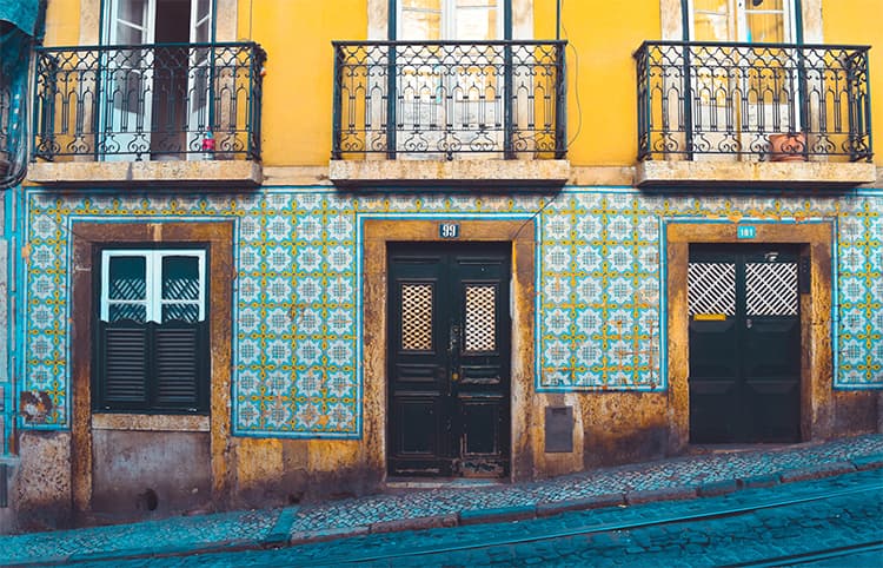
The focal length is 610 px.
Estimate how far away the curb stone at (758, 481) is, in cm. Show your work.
Edge pixels: (742, 483), (780, 479)
Real size ~ 32.8 cm
Size in pixels = sqrt((780 - 742)**2 + (483 - 479)**2) = 38 px
Distance = focal length * real size / size in pixels = 610 * 32.8 / 38 = 526.5 cm
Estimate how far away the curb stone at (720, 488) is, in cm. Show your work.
Edge pixels: (697, 491), (737, 485)
Real size ~ 34.1 cm
Size in pixels = sqrt((737 - 697)**2 + (491 - 485)**2) = 40 px
Distance = focal length * real size / size in pixels = 610 * 34.1 / 40 = 520.0 cm
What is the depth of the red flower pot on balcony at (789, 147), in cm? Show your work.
Edge pixels: (769, 147), (805, 147)
Real size ~ 35.2 cm
Size in pixels = 805 - 769 = 36 px
Distance = focal length * real size / size in pixels = 610 * 35.2 / 36 = 596.4 cm
